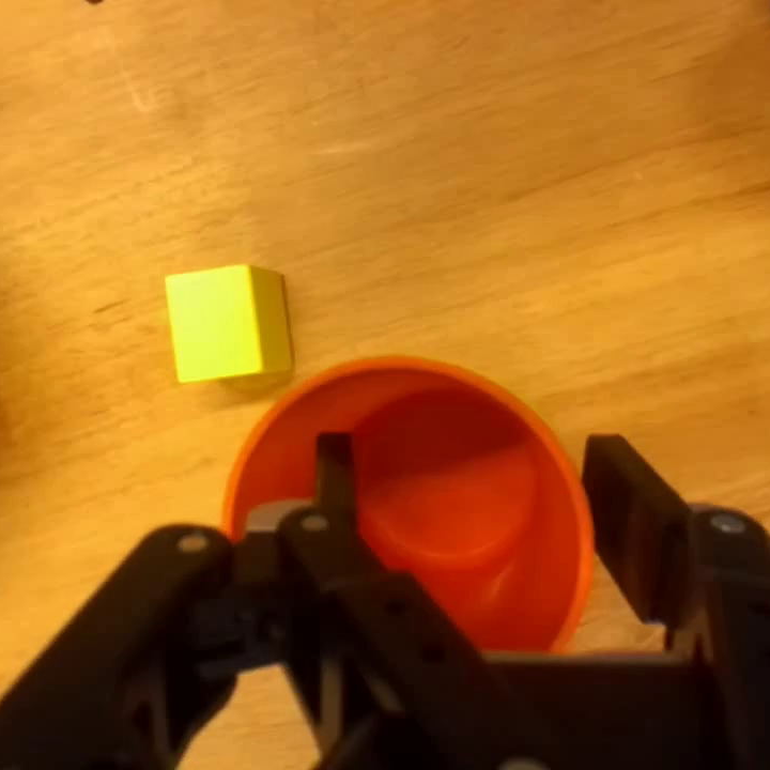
(1) If the image were rotated 180 degrees in its own plane, which side of the orange plastic cup would the yellow block at <227, 301> be on, left or right?
Solution: right
(2) Starting at the orange plastic cup and applying the offset to the yellow block at <227, 301> twice, on which side of the yellow block at <227, 301> do you land, left or right?
Solution: left
